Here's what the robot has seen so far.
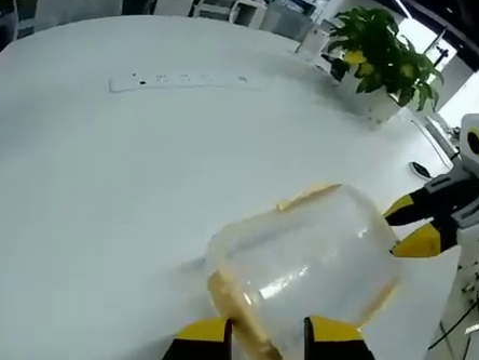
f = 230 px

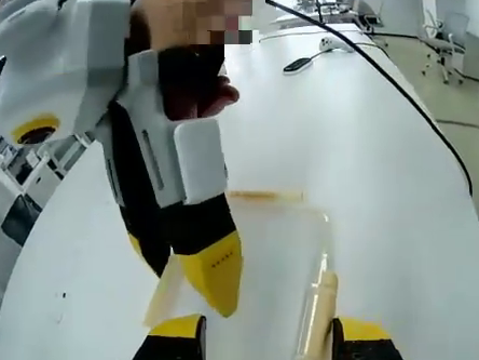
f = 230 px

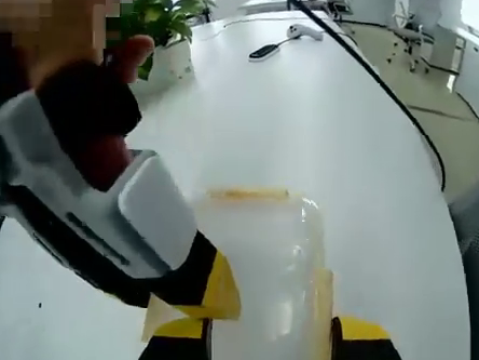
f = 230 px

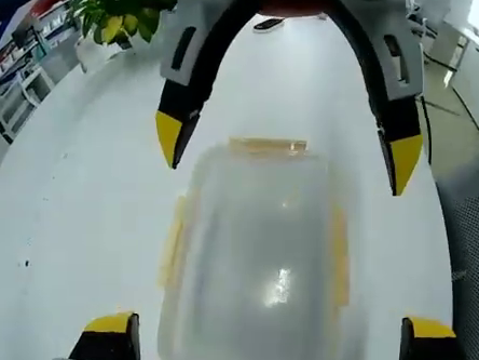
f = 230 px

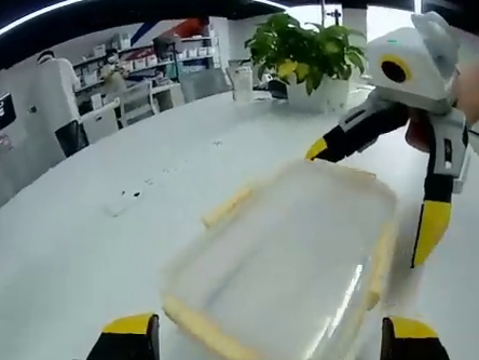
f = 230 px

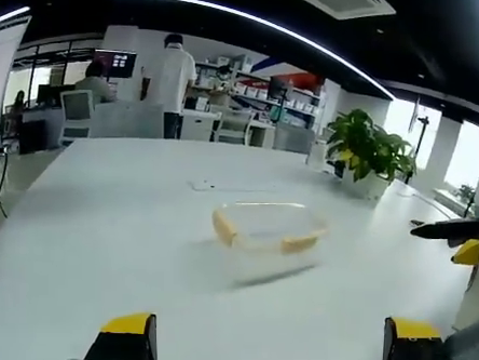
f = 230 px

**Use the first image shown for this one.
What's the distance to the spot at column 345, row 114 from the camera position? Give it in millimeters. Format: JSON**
{"result_mm": 550}

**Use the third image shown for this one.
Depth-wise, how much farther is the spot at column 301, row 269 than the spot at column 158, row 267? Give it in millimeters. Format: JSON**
{"result_mm": 127}

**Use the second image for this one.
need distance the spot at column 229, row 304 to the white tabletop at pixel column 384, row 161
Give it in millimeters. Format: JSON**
{"result_mm": 250}

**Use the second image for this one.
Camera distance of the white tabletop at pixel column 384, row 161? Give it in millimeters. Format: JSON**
{"result_mm": 246}

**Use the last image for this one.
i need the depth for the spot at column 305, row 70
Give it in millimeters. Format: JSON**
{"result_mm": 5774}

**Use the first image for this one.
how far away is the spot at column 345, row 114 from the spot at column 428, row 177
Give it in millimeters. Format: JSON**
{"result_mm": 364}

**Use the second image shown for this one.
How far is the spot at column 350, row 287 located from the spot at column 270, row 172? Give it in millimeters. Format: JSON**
{"result_mm": 179}

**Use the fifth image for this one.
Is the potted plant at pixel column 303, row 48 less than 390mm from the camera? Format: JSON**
{"result": false}

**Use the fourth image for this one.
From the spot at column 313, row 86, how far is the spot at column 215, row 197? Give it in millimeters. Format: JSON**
{"result_mm": 248}

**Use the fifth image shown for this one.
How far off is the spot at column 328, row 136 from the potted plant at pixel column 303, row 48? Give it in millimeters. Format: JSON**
{"result_mm": 472}

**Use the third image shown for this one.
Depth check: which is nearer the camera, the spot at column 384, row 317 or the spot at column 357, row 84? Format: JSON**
{"result": "spot at column 384, row 317"}

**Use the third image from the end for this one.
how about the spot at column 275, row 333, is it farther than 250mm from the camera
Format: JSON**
{"result": false}

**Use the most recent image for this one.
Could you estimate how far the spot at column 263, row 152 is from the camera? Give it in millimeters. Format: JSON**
{"result_mm": 1224}

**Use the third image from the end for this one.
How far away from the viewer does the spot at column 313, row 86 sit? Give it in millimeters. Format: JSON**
{"result_mm": 344}

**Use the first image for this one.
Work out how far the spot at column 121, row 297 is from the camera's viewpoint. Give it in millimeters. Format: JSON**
{"result_mm": 151}

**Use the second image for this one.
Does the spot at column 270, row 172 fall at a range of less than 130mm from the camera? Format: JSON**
{"result": false}

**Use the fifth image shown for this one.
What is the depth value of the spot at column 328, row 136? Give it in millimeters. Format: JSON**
{"result_mm": 226}

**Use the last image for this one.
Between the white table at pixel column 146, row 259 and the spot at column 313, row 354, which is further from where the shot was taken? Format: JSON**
{"result": "white table at pixel column 146, row 259"}

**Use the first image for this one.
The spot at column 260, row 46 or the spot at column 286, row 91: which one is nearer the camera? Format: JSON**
{"result": "spot at column 286, row 91"}

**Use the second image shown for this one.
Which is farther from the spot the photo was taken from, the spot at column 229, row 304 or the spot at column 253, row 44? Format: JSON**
{"result": "spot at column 253, row 44"}

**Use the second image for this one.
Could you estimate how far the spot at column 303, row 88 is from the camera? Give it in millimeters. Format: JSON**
{"result_mm": 463}

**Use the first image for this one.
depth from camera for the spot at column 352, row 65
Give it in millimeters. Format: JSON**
{"result_mm": 537}

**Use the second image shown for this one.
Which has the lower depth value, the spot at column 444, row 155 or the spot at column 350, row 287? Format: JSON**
{"result": "spot at column 350, row 287"}

